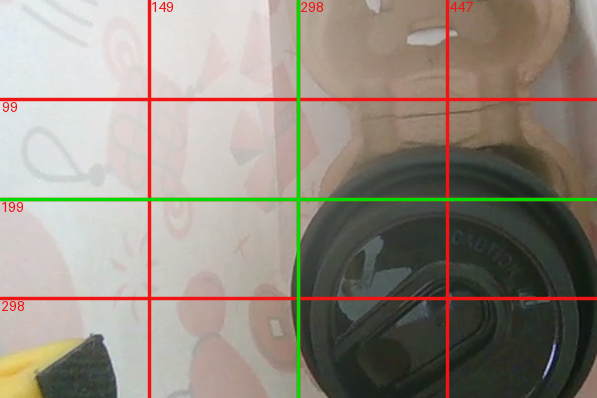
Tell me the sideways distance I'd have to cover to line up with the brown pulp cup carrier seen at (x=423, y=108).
right by 0.012 m
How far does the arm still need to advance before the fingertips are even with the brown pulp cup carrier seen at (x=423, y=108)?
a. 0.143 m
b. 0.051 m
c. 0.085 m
a
